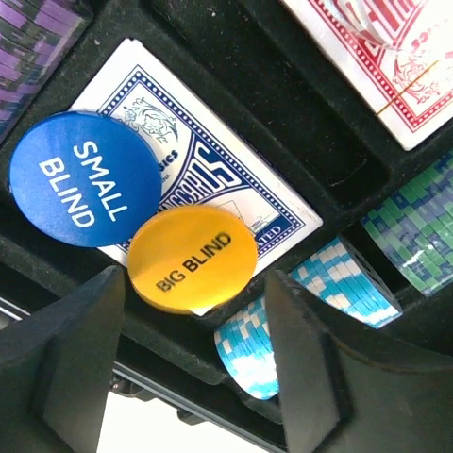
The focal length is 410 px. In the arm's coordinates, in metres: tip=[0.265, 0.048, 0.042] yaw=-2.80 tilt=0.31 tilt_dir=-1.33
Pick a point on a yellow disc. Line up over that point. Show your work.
Yellow disc: pixel (192, 259)
Spot straight below the gripper: (193, 267)
Offset right in the image ≈ -0.001 m
Offset up in the image ≈ 0.004 m
Image right, in the arm's axes = (cos(yaw), sin(yaw)) = (cos(-2.80), sin(-2.80)) = (-0.942, -0.335)
Image up, in the arm's axes = (-sin(yaw), cos(yaw)) = (0.335, -0.942)
Move = offset right × image right + offset up × image up = -0.001 × (-0.942, -0.335) + 0.004 × (0.335, -0.942) = (0.002, -0.003) m
Target = tip + move = (0.265, 0.048) + (0.002, -0.003) = (0.267, 0.045) m
Distance to move = √(0.002² + (-0.003)²) = 0.004 m
Lined up before the move (within 0.02 m)? 0.004 < 0.02, so yes
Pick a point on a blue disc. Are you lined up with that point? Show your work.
Blue disc: pixel (83, 164)
Spot straight below the gripper: (193, 267)
Offset right in the image ≈ -0.034 m
Offset up in the image ≈ 0.043 m
Image right, in the arm's axes = (cos(yaw), sin(yaw)) = (cos(-2.80), sin(-2.80)) = (-0.942, -0.335)
Image up, in the arm's axes = (-sin(yaw), cos(yaw)) = (0.335, -0.942)
Move = offset right × image right + offset up × image up = -0.034 × (-0.942, -0.335) + 0.043 × (0.335, -0.942) = (0.046, -0.029) m
Target = tip + move = (0.265, 0.048) + (0.046, -0.029) = (0.311, 0.019) m
Distance to move = √(0.046² + (-0.029)²) = 0.054 m
Lined up (within 0.02 m)? 0.054 ≥ 0.02, so no
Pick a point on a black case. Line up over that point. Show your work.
Black case: pixel (236, 47)
Spot straight below the gripper: (193, 267)
Offset right in the image ≈ 0.015 m
Offset up in the image ≈ 0.073 m
Image right, in the arm's axes = (cos(yaw), sin(yaw)) = (cos(-2.80), sin(-2.80)) = (-0.942, -0.335)
Image up, in the arm's axes = (-sin(yaw), cos(yaw)) = (0.335, -0.942)
Move = offset right × image right + offset up × image up = 0.015 × (-0.942, -0.335) + 0.073 × (0.335, -0.942) = (0.010, -0.074) m
Target = tip + move = (0.265, 0.048) + (0.010, -0.074) = (0.275, -0.026) m
Distance to move = √(0.010² + (-0.074)²) = 0.075 m
Lined up before the move (within 0.02 m)? 0.075 ≥ 0.02, so no
